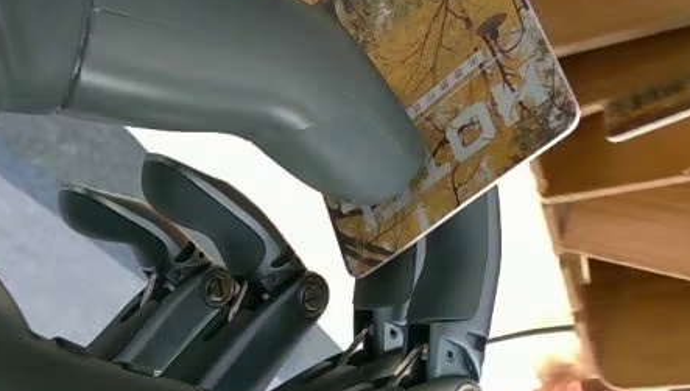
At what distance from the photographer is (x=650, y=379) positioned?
0.249 metres

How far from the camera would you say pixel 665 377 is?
246mm

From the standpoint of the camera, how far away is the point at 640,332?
263mm

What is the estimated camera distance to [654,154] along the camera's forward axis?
0.744 feet

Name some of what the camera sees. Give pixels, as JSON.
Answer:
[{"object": "card", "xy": [444, 52]}]

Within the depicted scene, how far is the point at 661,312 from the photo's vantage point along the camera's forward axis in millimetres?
265

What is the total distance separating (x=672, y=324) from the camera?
10.22 inches
